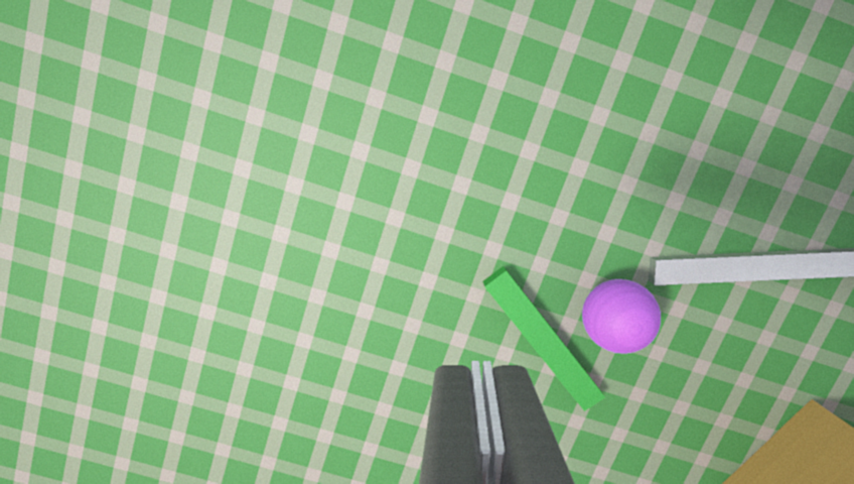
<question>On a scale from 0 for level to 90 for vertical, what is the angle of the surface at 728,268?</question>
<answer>Roughly 0°</answer>
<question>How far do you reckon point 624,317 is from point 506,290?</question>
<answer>Roughly 6.7 centimeters</answer>
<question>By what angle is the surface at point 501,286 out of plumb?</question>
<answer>Roughly 90°</answer>
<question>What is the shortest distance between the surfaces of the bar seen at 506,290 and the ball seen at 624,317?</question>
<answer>Roughly 1.7 centimeters</answer>
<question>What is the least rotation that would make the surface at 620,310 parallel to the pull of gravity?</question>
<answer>Roughly 53°</answer>
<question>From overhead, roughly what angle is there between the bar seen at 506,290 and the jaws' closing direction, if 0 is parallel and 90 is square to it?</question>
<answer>Roughly 52°</answer>
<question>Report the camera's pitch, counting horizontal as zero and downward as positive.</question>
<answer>Roughly 77°</answer>
